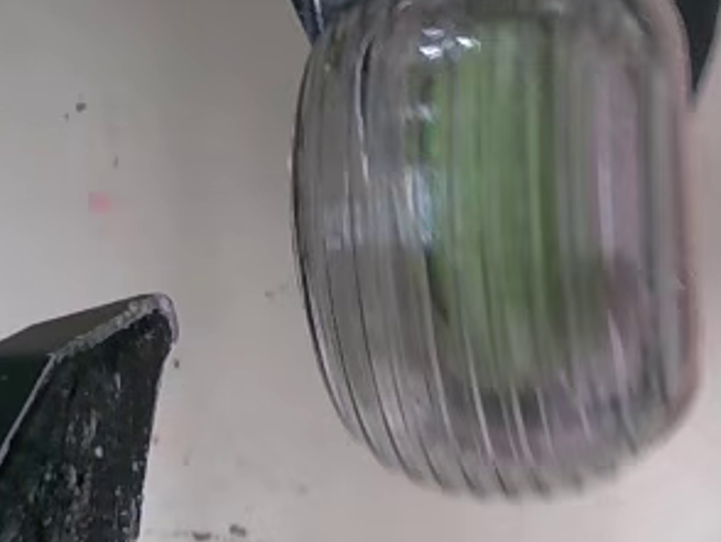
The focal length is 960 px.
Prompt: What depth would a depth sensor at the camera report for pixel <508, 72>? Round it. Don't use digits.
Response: four inches

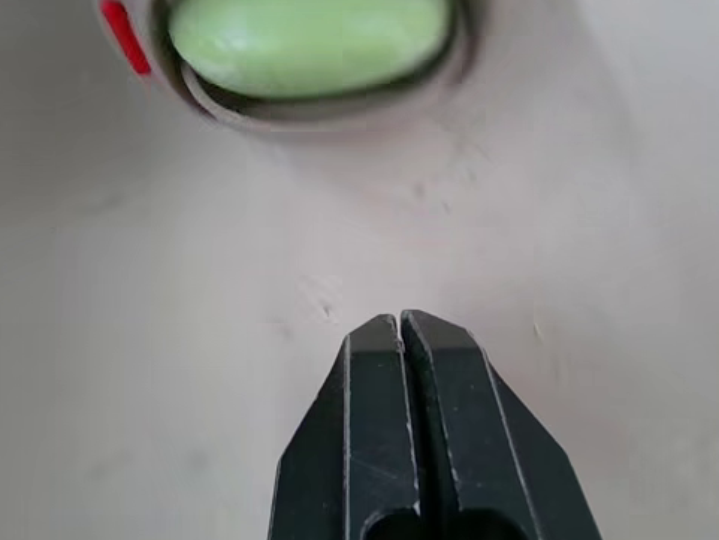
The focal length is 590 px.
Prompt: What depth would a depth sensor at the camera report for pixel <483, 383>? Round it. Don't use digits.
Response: three inches

